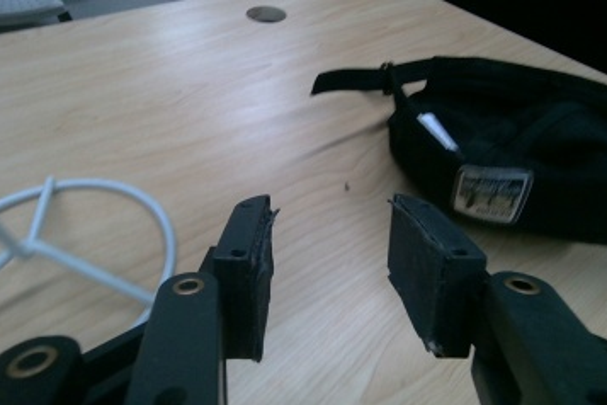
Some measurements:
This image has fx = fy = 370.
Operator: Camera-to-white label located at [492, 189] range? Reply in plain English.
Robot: About 183 mm.
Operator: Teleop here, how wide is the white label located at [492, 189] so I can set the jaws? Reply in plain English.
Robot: Around 36 mm, I'd say.
